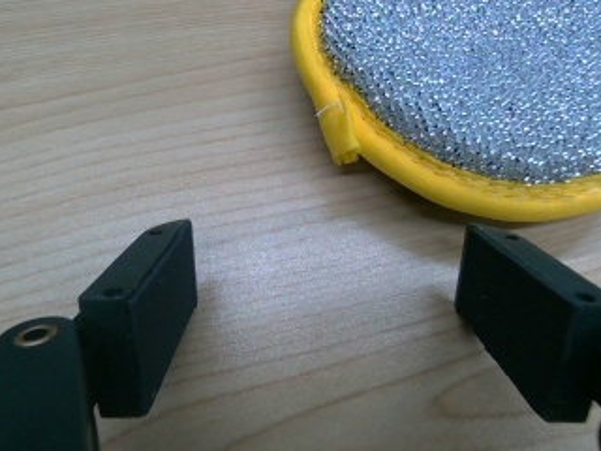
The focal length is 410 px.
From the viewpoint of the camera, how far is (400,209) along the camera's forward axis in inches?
5.00

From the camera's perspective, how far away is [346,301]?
4.41 inches

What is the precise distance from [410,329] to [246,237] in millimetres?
52

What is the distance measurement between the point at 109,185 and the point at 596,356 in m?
0.127

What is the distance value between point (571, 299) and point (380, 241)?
6.0 cm

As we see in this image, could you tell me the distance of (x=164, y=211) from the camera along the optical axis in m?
0.123

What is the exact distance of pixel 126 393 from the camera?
6.6 centimetres

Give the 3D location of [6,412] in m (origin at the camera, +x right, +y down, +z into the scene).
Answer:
(-0.035, 0.022, 0.047)

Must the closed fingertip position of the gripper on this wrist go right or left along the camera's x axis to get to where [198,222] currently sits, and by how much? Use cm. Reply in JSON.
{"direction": "left", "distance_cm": 3.7}

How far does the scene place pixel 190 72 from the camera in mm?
150

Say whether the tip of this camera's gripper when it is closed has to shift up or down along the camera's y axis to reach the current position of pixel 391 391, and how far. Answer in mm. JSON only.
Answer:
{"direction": "down", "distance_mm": 34}

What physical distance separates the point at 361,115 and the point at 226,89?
0.181 ft

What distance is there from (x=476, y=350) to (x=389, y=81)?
0.249 ft

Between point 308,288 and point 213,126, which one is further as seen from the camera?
point 213,126

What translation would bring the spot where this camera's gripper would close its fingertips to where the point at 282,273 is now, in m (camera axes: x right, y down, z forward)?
(-0.012, 0.006, 0.001)

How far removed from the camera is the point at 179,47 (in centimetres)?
15.6

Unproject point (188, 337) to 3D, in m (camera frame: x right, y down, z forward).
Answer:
(-0.029, 0.029, 0.105)

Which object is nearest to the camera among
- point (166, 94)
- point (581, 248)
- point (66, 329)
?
point (66, 329)

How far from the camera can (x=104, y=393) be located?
67 mm

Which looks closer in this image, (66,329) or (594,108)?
(66,329)

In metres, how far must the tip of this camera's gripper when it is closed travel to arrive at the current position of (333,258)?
0.006

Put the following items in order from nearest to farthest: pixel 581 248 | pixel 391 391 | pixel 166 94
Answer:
pixel 391 391, pixel 581 248, pixel 166 94

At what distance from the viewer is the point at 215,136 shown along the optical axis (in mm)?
137

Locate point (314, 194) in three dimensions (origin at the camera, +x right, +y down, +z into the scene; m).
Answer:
(0.004, -0.010, 0.128)

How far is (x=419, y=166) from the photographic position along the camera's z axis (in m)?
0.115

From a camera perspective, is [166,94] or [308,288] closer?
[308,288]

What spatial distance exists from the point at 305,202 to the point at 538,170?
65 mm
